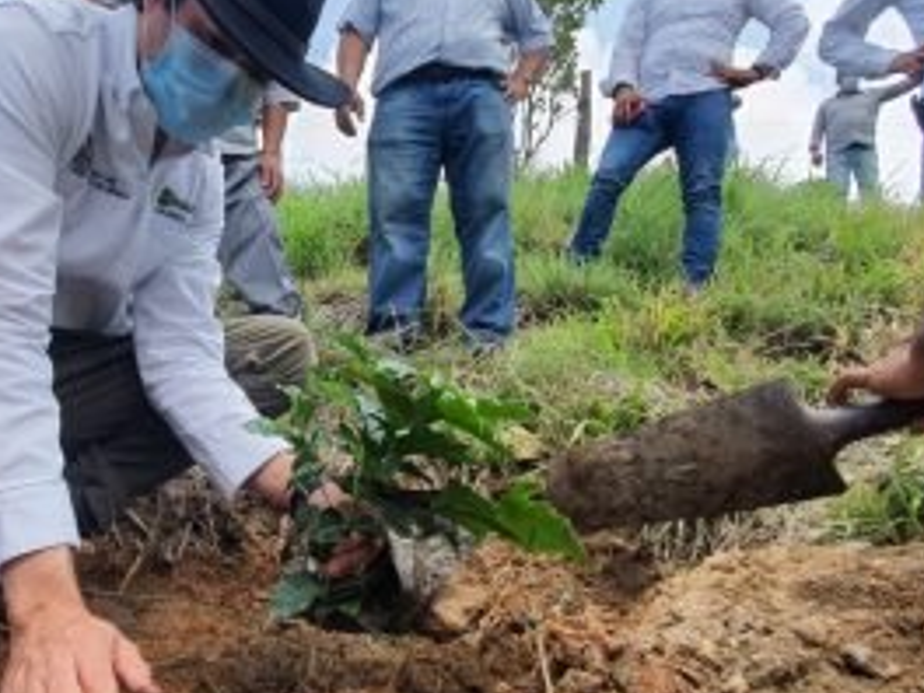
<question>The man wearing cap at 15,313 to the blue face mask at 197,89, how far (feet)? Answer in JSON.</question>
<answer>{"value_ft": 1.3}</answer>
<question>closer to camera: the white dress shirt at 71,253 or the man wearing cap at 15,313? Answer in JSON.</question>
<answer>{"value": "man wearing cap"}</answer>
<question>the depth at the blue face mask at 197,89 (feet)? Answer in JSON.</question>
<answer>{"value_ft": 6.3}</answer>
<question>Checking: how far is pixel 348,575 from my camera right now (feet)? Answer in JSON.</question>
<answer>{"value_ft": 5.9}</answer>
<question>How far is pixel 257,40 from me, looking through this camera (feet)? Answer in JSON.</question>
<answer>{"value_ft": 6.2}</answer>
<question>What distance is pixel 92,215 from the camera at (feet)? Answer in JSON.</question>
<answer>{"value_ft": 6.5}</answer>
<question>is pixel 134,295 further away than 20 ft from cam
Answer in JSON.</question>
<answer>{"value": false}</answer>
